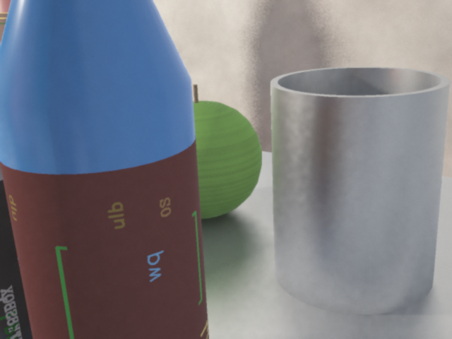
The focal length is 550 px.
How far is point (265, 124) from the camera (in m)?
0.607
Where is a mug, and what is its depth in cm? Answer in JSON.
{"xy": [357, 185], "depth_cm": 20.5}
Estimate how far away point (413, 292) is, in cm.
22.4
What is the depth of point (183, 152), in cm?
13.6
